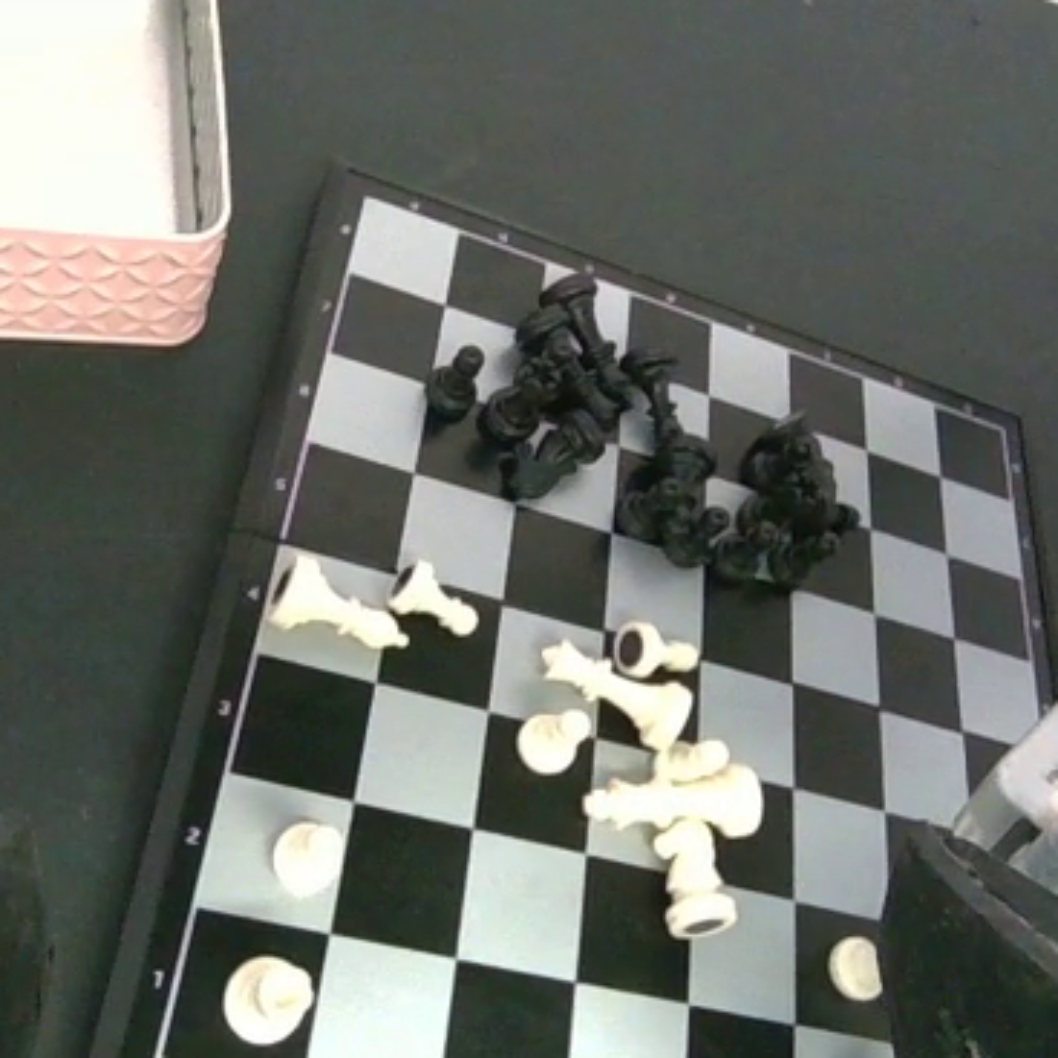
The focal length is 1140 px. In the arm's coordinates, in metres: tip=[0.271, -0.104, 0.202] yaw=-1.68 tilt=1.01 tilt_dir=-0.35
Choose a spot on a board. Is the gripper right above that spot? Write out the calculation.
Board: pixel (511, 1024)
Spot straight below the gripper: (176, 1042)
Gap right in the image ≈ 0.078 m
Gap up in the image ≈ 0.007 m
Image right, in the arm's axes = (cos(yaw), sin(yaw)) = (cos(-1.68), sin(-1.68)) = (-0.109, -0.994)
Image up, in the arm's axes = (-sin(yaw), cos(yaw)) = (0.994, -0.109)
Move = gap right · image right + gap up · image up = 0.078 · (-0.109, -0.994) + 0.007 · (0.994, -0.109) = (-0.002, -0.078) m
New position = tip + move = (0.271, -0.104) + (-0.002, -0.078) = (0.269, -0.182) m
Distance to move = √((-0.002)² + (-0.078)²) = 0.078 m
Lined up (within 0.02 m)? 0.078 ≥ 0.02, so no
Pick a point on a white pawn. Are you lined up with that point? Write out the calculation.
White pawn: pixel (416, 586)
Spot straight below the gripper: (176, 1042)
Gap right in the image ≈ 0.045 m
Gap up in the image ≈ 0.110 m
Image right, in the arm's axes = (cos(yaw), sin(yaw)) = (cos(-1.68), sin(-1.68)) = (-0.109, -0.994)
Image up, in the arm's axes = (-sin(yaw), cos(yaw)) = (0.994, -0.109)
Move = gap right · image right + gap up · image up = 0.045 · (-0.109, -0.994) + 0.110 · (0.994, -0.109) = (0.104, -0.057) m
New position = tip + move = (0.271, -0.104) + (0.104, -0.057) = (0.375, -0.161) m
Distance to move = √(0.104² + (-0.057)²) = 0.119 m
Lined up (within 0.02 m)? 0.119 ≥ 0.02, so no
